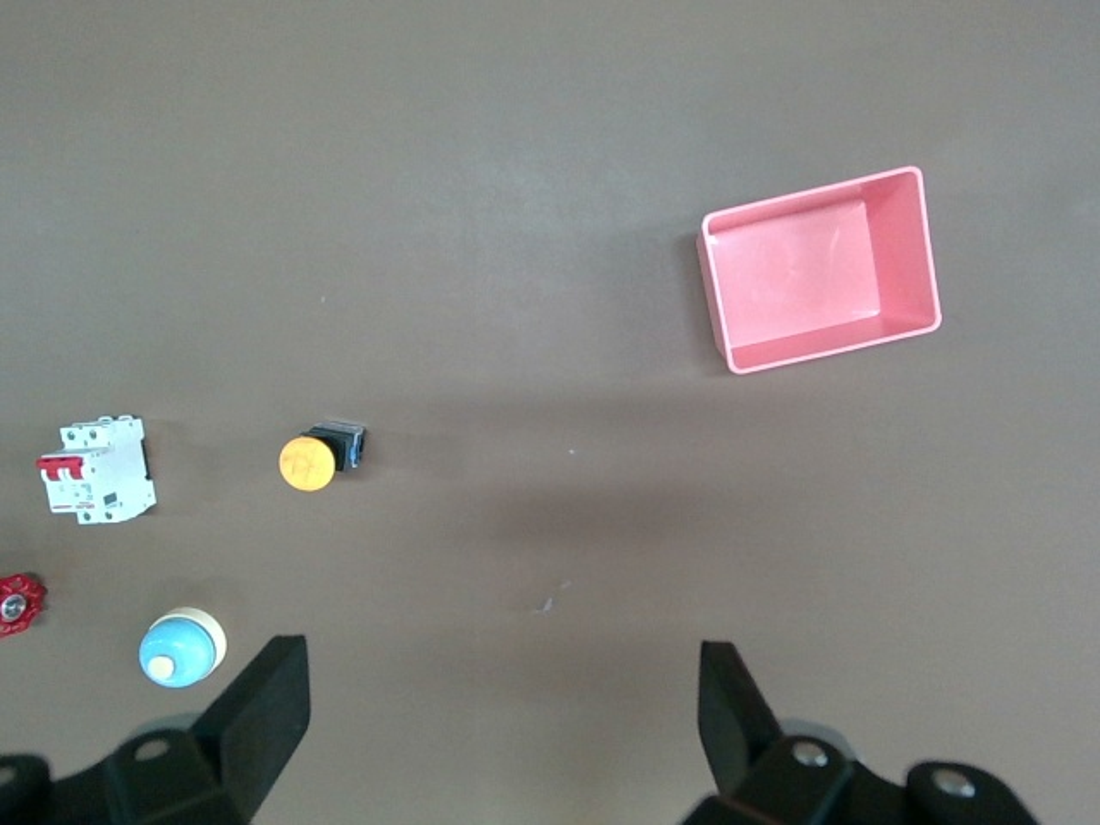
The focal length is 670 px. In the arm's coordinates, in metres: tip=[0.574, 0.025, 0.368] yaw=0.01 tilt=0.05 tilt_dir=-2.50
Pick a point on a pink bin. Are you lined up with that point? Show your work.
Pink bin: at (815, 274)
Spot straight below the gripper: (555, 421)
Gap right in the picture ≈ 0.200 m
Gap up in the picture ≈ 0.112 m
Picture right, in the arm's axes = (cos(yaw), sin(yaw)) = (cos(0.01), sin(0.01)) = (1.000, 0.010)
Picture up, in the arm's axes = (-sin(yaw), cos(yaw)) = (-0.010, 1.000)
Move = gap right × picture right + gap up × picture up = 0.200 × (1.000, 0.010) + 0.112 × (-0.010, 1.000) = (0.199, 0.114) m
New position = tip + move = (0.574, 0.025) + (0.199, 0.114) = (0.773, 0.139) m
Distance to move = √(0.199² + 0.114²) = 0.229 m
Lined up (within 0.02 m)? 0.229 ≥ 0.02, so no
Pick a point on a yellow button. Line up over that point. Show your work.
Yellow button: at (306, 463)
Spot straight below the gripper: (555, 421)
Gap right in the picture ≈ -0.172 m
Gap up in the picture ≈ -0.015 m
Picture right, in the arm's axes = (cos(yaw), sin(yaw)) = (cos(0.01), sin(0.01)) = (1.000, 0.010)
Picture up, in the arm's axes = (-sin(yaw), cos(yaw)) = (-0.010, 1.000)
Move = gap right × picture right + gap up × picture up = -0.172 × (1.000, 0.010) + (-0.015) × (-0.010, 1.000) = (-0.172, -0.017) m
New position = tip + move = (0.574, 0.025) + (-0.172, -0.017) = (0.402, 0.008) m
Distance to move = √((-0.172)² + (-0.017)²) = 0.173 m
Lined up before moving (within 0.02 m)? 0.173 ≥ 0.02, so no
